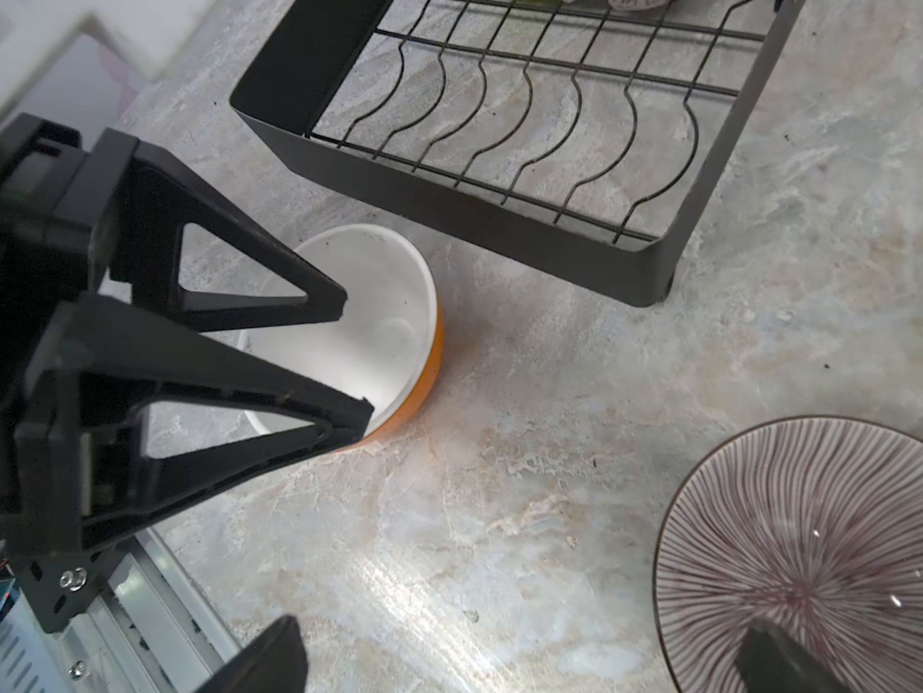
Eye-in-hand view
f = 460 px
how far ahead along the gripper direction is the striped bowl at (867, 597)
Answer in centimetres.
Around 7.0 centimetres forward.
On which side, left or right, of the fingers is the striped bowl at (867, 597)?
Right, as far as I can tell.
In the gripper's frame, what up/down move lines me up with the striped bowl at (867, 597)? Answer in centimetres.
You'd move 7.0 centimetres down.
